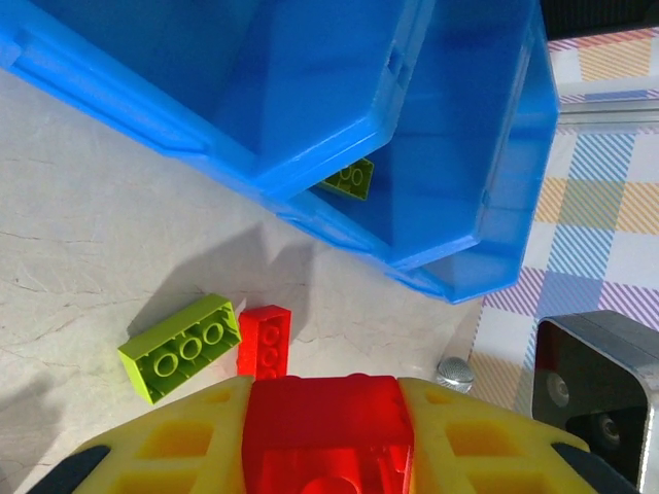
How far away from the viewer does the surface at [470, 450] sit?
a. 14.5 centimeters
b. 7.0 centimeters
b
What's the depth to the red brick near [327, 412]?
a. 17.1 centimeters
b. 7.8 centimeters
b
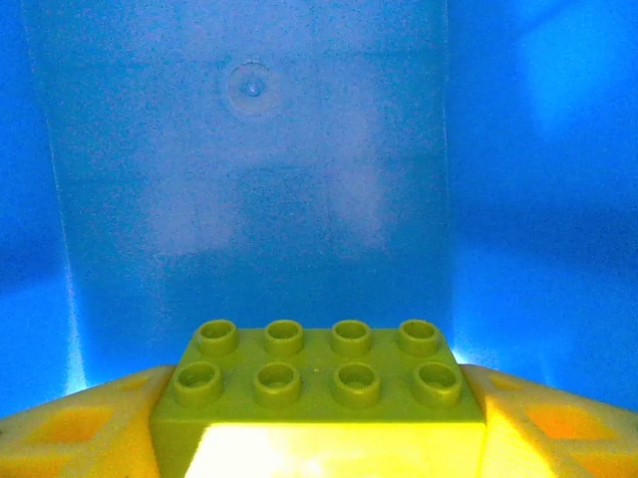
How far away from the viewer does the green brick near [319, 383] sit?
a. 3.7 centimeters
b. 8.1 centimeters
b
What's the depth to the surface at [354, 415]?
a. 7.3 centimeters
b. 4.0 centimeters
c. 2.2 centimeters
a
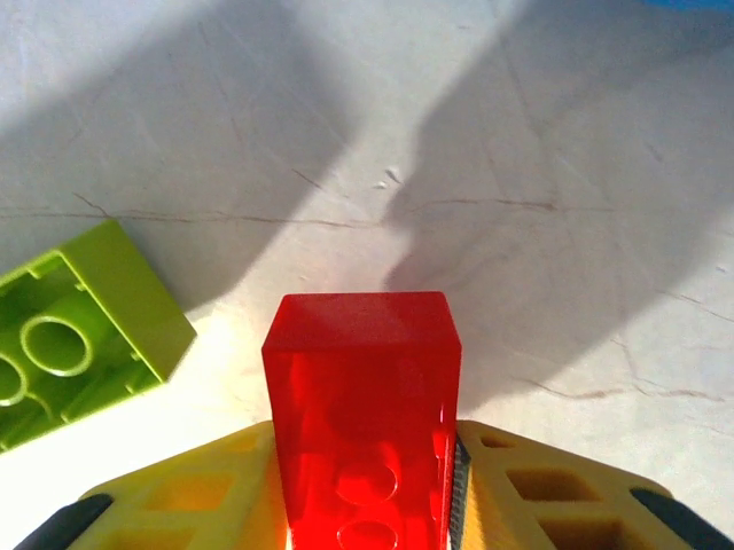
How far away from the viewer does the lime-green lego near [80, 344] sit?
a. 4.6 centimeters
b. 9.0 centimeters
b
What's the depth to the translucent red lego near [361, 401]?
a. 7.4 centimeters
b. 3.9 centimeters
a
